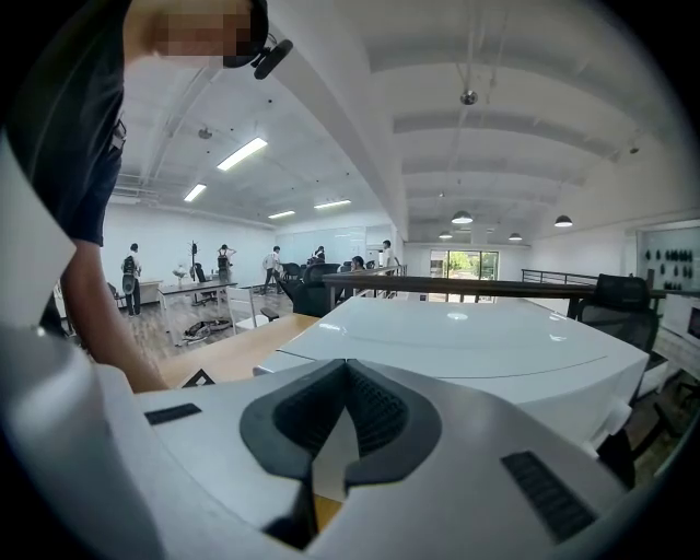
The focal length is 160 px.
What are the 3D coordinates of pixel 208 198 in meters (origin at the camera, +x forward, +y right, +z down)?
(4.314, -4.883, -2.738)

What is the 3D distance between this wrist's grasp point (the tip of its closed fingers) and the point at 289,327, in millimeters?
849

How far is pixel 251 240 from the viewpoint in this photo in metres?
5.953

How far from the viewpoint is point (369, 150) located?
141.2 centimetres

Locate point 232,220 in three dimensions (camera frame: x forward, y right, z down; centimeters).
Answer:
(528.2, -445.2, -217.9)

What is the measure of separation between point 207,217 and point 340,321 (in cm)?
690.7

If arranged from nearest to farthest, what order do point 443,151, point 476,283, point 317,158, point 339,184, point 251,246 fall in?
point 476,283, point 443,151, point 317,158, point 339,184, point 251,246

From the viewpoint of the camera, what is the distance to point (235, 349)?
57.8cm

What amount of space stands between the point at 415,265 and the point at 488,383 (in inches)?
248.84

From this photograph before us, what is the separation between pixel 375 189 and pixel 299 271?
1658 millimetres

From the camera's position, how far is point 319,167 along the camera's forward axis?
404.0 centimetres

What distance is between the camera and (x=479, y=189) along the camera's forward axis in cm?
418.9

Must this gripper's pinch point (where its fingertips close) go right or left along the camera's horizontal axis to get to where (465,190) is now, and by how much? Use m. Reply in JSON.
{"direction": "right", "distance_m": 3.819}

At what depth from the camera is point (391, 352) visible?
0.150 m

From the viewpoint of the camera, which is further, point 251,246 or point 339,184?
point 251,246

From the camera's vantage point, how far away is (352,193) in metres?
5.536

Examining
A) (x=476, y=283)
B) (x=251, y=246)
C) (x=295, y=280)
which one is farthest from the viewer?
(x=251, y=246)

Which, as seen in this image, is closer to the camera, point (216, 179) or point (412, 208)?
point (216, 179)

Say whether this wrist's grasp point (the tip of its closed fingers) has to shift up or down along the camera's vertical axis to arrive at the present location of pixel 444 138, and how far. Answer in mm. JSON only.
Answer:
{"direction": "up", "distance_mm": 2955}

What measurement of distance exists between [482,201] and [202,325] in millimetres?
8568

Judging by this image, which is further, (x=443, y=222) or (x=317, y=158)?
(x=443, y=222)

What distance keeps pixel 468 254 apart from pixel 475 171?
3121 millimetres

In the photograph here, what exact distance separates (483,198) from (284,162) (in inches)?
257.79

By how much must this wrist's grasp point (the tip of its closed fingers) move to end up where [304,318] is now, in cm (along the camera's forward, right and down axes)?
(91.0, -28.6, 20.6)

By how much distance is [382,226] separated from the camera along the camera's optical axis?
5.606 metres

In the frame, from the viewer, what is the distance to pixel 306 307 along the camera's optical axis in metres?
1.244

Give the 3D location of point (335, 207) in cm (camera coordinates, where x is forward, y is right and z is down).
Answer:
(585.9, -57.3, -263.7)
